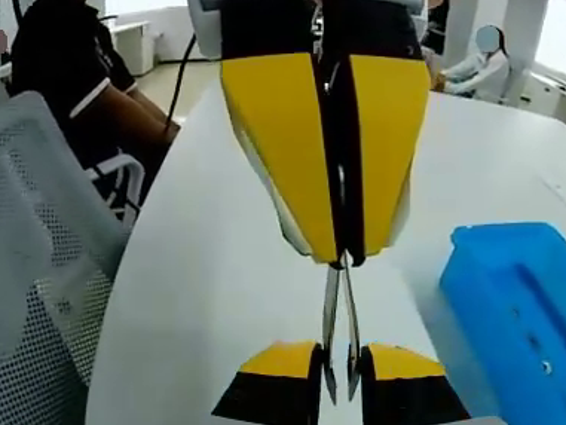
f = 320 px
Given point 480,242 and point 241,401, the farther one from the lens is point 480,242.
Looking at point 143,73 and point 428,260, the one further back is point 143,73.
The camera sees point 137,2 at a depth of 135.6 inches.
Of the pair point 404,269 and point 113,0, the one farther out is point 113,0.
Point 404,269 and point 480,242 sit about 2.6 inches from each other.
